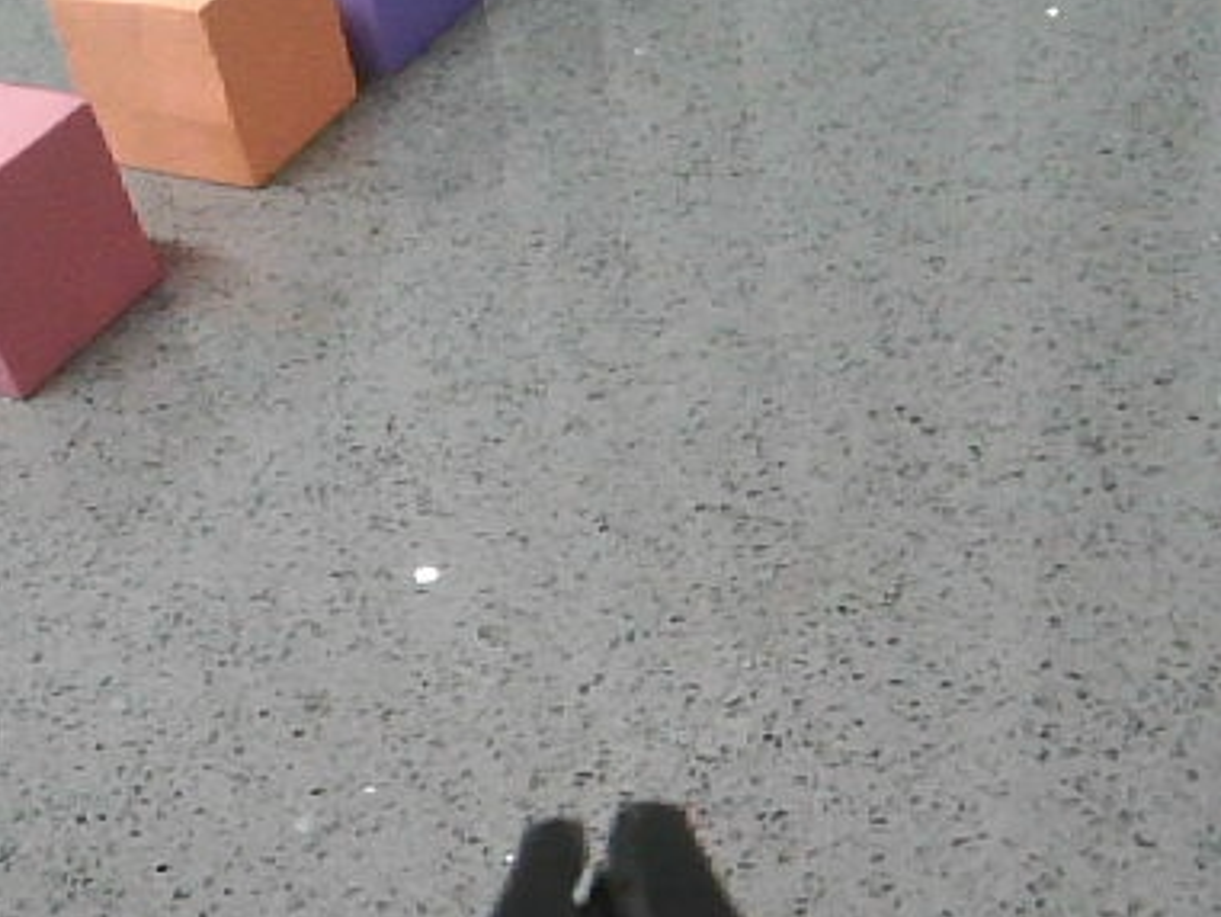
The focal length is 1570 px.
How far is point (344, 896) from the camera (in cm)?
30.2
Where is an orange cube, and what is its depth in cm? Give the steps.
Position in the image: (200, 27)
Endpoints: (74, 78), (336, 19)
Apparent size = √((336 − 74)² + (78 − 19)²) = 269 px
Real size ≈ 8.3 cm
Distance = focal length × real size ÷ apparent size = 1570 × 8.3 ÷ 269 = 48.4 cm
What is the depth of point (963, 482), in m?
0.360
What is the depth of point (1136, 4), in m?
0.502
